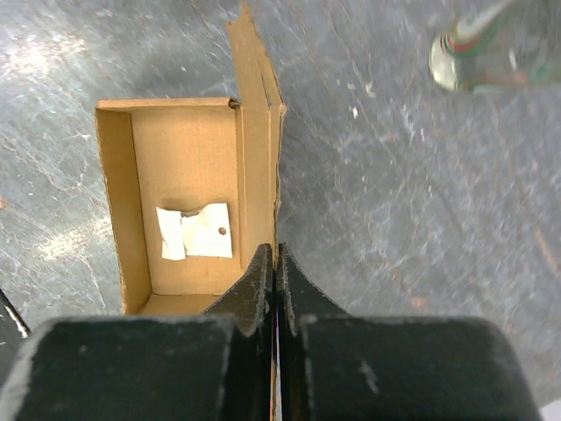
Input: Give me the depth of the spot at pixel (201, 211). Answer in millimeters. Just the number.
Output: 295
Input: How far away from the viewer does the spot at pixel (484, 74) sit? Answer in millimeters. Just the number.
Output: 260
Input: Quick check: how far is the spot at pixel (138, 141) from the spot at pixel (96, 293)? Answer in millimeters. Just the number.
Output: 147
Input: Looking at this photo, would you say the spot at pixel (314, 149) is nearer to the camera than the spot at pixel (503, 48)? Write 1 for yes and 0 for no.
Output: 0
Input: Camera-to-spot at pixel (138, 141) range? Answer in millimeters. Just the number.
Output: 277
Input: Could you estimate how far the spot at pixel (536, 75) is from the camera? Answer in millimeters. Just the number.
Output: 229
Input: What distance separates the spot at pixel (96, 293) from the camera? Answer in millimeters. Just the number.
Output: 313
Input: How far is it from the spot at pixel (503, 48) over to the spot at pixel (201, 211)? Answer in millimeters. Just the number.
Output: 256
